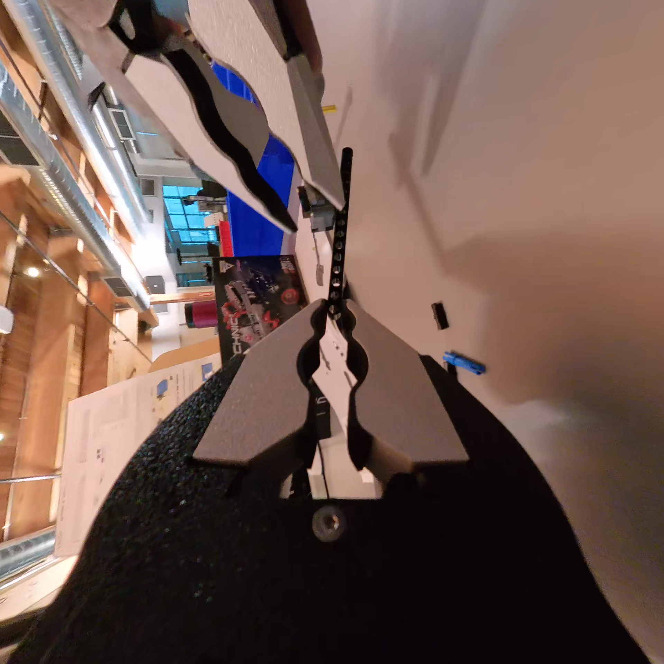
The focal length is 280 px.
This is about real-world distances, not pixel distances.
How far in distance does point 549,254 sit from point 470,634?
116 millimetres

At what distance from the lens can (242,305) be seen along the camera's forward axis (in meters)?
0.430

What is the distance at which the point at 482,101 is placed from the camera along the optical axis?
123mm

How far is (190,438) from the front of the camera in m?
0.069

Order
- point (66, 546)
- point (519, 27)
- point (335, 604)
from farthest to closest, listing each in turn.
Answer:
point (66, 546), point (519, 27), point (335, 604)

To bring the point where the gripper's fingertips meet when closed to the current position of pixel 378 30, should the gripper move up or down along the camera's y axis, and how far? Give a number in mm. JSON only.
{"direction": "up", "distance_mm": 190}

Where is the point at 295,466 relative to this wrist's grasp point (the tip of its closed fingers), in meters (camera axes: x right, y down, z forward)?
(-0.010, 0.049, -0.080)

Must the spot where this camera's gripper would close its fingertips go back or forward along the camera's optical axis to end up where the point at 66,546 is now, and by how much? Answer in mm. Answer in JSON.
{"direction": "forward", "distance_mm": 348}

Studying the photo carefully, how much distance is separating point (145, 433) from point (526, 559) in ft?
2.010

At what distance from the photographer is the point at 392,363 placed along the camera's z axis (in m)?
0.093

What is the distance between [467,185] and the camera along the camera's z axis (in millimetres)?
136

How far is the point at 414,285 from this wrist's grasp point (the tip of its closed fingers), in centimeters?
6.5

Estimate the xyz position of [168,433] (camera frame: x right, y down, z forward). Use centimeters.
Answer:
(-4.1, 2.5, 7.0)

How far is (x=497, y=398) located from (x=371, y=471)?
0.304 feet

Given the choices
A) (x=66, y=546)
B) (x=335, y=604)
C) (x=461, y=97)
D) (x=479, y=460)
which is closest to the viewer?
(x=335, y=604)

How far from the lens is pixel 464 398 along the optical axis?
0.263 ft

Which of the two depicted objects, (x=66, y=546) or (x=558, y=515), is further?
(x=66, y=546)

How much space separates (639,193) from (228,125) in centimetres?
17.6

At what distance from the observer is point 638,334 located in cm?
8.4

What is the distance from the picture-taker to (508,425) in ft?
0.428

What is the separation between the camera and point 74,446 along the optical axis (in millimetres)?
557

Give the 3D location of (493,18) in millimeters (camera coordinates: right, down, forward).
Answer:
(66, -128, 114)

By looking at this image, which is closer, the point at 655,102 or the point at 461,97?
the point at 655,102

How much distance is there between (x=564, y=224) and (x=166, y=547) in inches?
5.63

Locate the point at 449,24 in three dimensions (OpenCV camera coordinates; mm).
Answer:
(57, -148, 134)

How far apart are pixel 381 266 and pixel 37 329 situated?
5.496 m

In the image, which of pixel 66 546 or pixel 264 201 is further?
pixel 66 546
